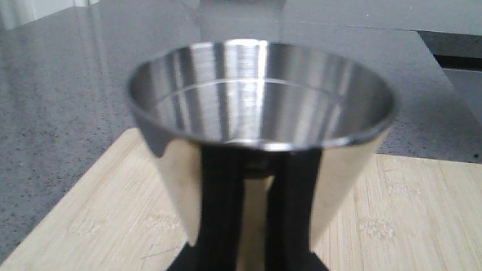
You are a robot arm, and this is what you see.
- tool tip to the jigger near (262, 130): 40 mm.
